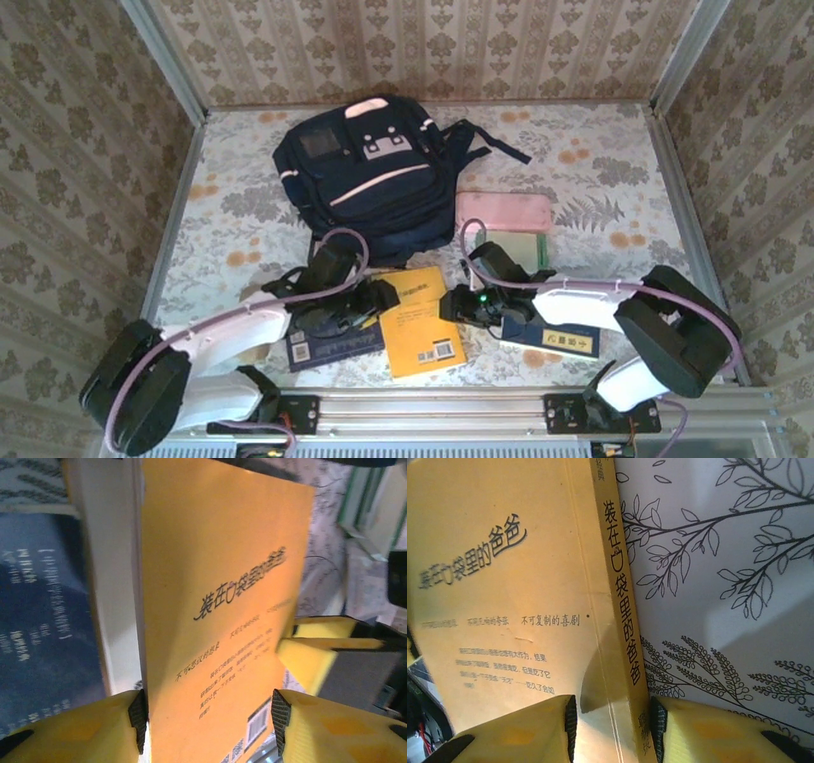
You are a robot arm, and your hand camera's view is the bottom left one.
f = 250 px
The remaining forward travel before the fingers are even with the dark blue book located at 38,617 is 6 millimeters.
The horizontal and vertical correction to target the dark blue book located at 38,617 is 60 millimeters left and 33 millimeters up.
